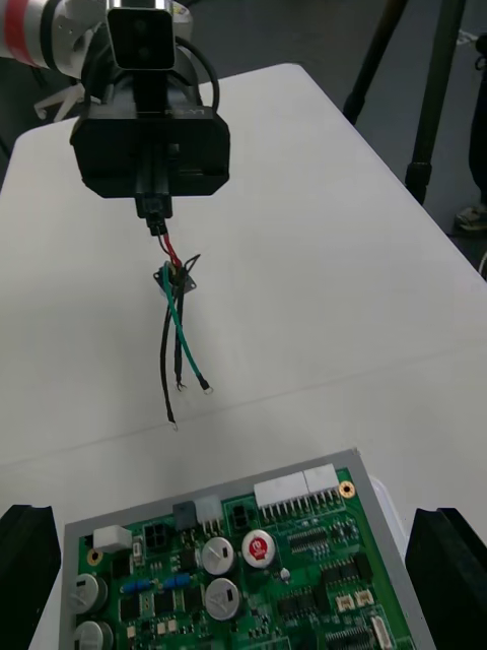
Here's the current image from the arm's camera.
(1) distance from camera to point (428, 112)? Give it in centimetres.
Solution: ~81.5 centimetres
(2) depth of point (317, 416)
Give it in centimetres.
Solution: ~41.7 centimetres
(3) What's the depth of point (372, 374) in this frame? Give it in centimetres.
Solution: ~43.7 centimetres
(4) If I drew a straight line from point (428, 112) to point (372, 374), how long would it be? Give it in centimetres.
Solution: ~67.0 centimetres
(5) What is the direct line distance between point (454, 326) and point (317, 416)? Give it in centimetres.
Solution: ~19.6 centimetres
